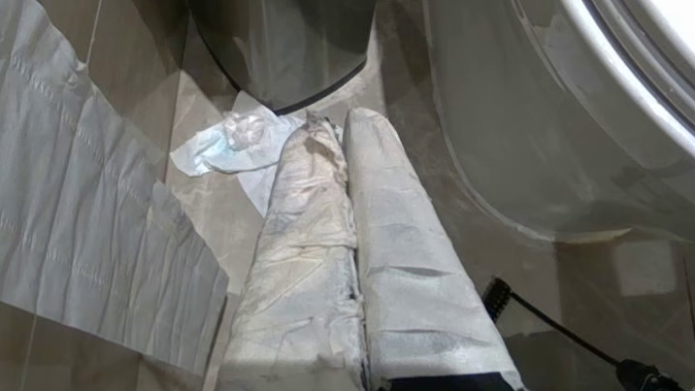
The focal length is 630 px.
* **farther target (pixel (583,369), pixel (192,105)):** Pixel (192,105)
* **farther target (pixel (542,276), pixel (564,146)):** Pixel (542,276)
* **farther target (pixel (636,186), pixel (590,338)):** Pixel (590,338)
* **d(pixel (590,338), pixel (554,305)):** 47 millimeters
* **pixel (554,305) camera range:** 713 millimeters
